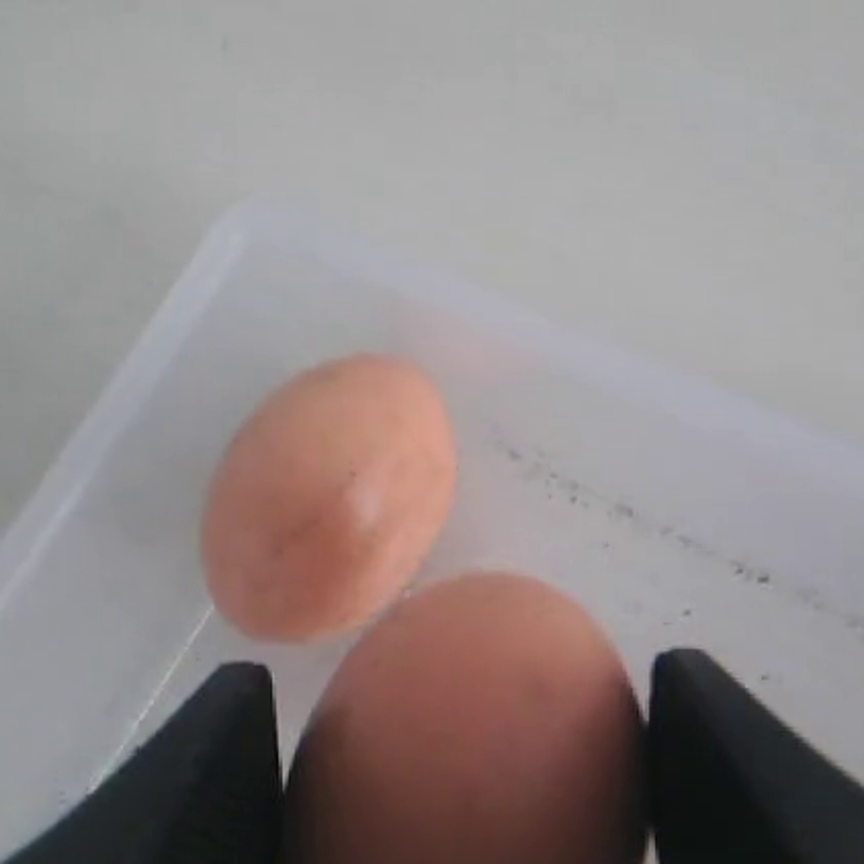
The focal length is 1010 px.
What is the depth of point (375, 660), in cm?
11.4
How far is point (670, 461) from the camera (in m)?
0.22
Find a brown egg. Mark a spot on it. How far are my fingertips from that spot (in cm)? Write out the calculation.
Where the fingertips would meet: pixel (460, 737), depth: about 12.0 cm
Brown egg: pixel (465, 830), depth: about 9.9 cm
Forward = object depth - fingertip depth = 9.9 - 12.0 = -2.1 cm
Right of the fingertips: about 0.0 cm
Down from the fingertips: about 0.3 cm
Total distance = sqrt(forward^2 + right^2 + down^2) = sqrt((-2.1)^2 + 0.0^2 + 0.3^2) = 2.1 cm
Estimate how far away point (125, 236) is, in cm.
27.2
